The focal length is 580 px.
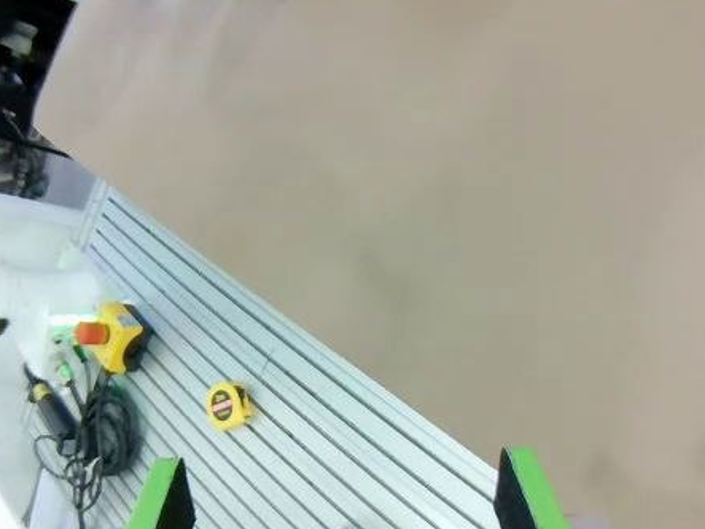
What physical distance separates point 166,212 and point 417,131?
0.310 meters

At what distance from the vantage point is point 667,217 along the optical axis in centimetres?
34.4

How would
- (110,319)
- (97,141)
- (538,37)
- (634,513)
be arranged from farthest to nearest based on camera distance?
1. (110,319)
2. (97,141)
3. (538,37)
4. (634,513)

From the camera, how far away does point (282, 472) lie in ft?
2.158

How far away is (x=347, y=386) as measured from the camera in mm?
625

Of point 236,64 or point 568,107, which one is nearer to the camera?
point 568,107

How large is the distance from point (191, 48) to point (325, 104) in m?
0.237

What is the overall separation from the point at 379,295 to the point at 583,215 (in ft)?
0.559

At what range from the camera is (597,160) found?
14.74 inches

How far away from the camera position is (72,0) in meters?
1.607

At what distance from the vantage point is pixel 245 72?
58.1 centimetres

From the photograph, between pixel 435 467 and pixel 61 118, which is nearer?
pixel 435 467

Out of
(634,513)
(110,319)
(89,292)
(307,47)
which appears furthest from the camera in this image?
(89,292)

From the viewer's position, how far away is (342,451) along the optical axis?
616 mm

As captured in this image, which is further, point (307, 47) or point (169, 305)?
point (169, 305)

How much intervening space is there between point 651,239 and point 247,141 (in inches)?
15.20

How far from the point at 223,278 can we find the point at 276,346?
0.131 m

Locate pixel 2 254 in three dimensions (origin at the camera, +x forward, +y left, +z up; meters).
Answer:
(1.747, 1.206, 0.051)

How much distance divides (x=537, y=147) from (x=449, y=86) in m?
0.092

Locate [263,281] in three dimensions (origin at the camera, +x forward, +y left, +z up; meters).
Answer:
(0.529, 0.082, -0.015)

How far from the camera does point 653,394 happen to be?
0.334m

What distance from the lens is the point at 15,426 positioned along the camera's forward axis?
1857 mm

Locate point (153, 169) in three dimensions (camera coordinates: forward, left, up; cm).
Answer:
(64.7, 23.2, 11.3)
